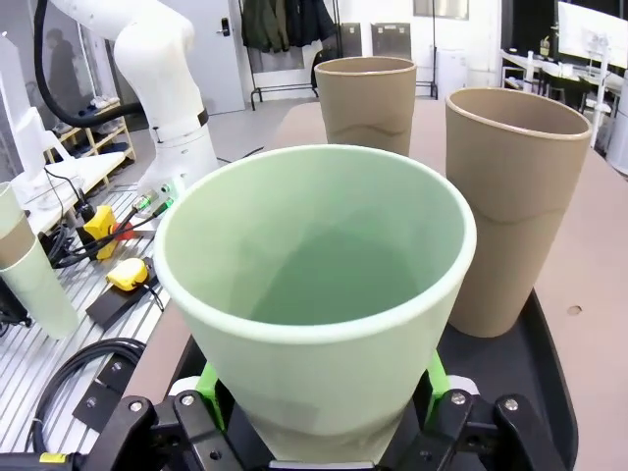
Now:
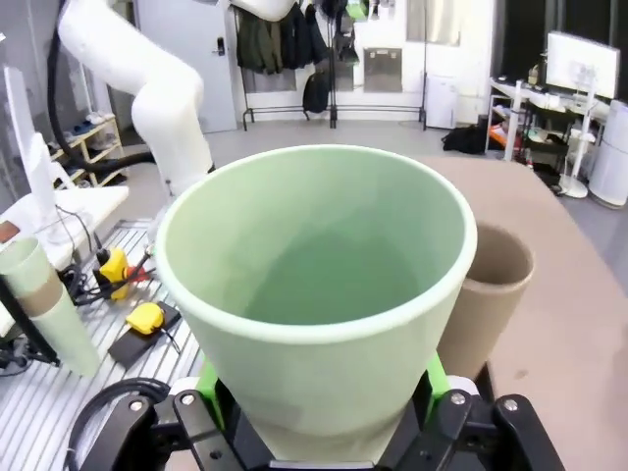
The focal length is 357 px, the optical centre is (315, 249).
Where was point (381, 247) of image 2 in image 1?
moved
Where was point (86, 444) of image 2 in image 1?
[54, 415]
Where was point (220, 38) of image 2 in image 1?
[224, 19]
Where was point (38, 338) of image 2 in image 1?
[8, 295]
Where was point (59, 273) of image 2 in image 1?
[45, 236]
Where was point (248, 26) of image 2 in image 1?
[253, 6]
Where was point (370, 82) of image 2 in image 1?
[379, 58]
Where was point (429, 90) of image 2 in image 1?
[439, 64]
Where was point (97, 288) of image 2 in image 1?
[82, 249]
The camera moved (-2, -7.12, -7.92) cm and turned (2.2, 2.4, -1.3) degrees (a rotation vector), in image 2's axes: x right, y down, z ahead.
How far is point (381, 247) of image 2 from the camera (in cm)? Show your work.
Match in image 1: it moved, so can't triangulate
Depth ≈ 12.5 cm
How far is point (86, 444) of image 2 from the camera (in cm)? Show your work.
Match in image 1: (54, 415)
Lens distortion: too large to triangulate
Depth ≈ 40.9 cm
